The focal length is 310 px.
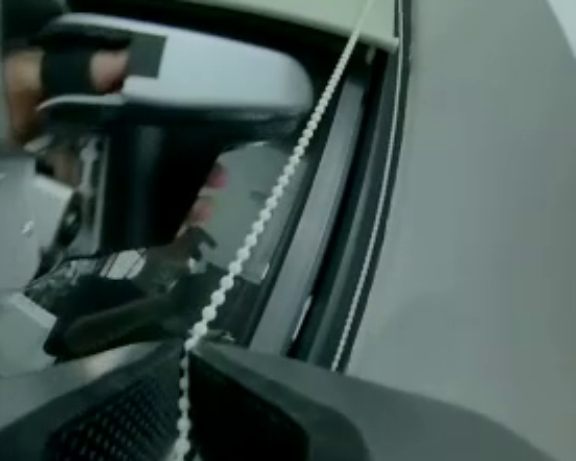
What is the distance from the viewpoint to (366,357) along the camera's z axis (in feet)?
0.917

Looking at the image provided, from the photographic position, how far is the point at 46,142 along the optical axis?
0.336 feet

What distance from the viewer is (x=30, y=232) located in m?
0.084

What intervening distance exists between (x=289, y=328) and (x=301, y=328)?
0.015 metres

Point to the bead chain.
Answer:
[272,199]

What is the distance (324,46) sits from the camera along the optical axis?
45.6 centimetres

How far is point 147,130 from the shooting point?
12.8 cm

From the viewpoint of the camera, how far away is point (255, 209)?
36.9cm

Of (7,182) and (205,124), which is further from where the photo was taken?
(205,124)

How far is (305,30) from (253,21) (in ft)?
0.276

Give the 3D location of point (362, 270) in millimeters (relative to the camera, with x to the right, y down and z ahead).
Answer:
(74, 40, 331)

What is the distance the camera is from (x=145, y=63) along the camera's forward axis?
0.300 ft

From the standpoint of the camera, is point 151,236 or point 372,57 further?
point 372,57

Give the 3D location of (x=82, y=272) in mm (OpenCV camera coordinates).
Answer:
(-218, 53, 294)

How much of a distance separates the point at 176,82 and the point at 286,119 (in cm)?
4.9

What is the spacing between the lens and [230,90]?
0.109m

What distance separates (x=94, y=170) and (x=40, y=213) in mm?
51

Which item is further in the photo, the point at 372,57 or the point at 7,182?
the point at 372,57
